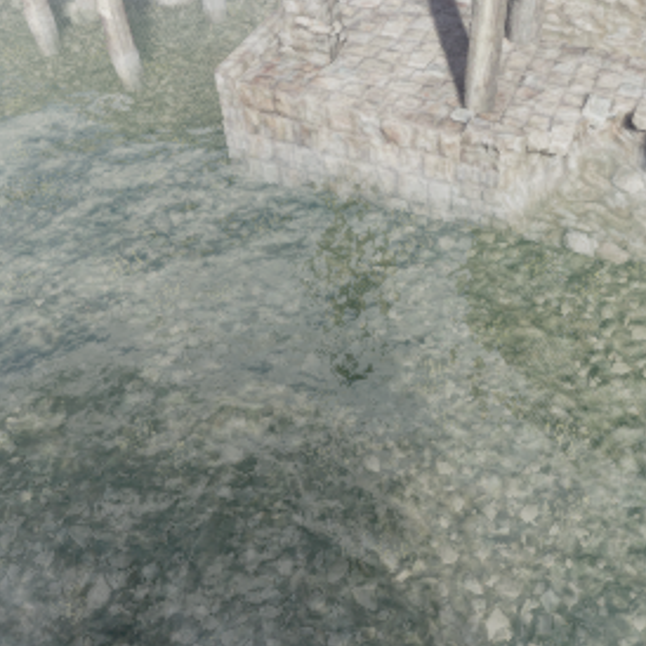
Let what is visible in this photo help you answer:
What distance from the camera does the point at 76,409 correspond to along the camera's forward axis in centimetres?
932

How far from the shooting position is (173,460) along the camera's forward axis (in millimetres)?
8647

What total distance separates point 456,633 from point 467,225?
19.1 feet

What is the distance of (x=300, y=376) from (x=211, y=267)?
2394mm

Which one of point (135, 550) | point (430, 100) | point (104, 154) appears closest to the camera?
point (135, 550)

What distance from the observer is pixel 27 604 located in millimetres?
7665

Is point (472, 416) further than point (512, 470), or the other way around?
point (472, 416)

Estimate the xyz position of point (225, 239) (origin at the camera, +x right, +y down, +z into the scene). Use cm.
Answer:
(-131, -117, 1111)

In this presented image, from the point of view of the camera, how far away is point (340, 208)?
11.2 metres

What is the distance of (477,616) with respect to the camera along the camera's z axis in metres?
6.96

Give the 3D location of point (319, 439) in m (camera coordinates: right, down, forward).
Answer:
(0.01, 1.35, 8.61)

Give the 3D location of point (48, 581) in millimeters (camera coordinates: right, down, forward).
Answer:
(-2648, 2573, 7773)

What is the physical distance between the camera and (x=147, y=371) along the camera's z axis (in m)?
9.59

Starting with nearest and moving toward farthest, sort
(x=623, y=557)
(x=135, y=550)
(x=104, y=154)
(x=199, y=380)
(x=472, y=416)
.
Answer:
(x=623, y=557) → (x=135, y=550) → (x=472, y=416) → (x=199, y=380) → (x=104, y=154)

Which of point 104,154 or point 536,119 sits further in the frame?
point 104,154

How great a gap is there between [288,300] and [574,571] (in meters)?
4.98

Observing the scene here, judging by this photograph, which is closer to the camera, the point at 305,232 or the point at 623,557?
the point at 623,557

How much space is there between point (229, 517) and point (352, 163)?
5.43m

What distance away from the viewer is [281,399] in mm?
9060

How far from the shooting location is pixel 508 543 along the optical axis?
7.39 meters

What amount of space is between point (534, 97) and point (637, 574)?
6482 millimetres

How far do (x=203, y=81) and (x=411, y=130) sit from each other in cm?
521

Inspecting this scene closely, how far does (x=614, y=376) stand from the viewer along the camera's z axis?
863cm
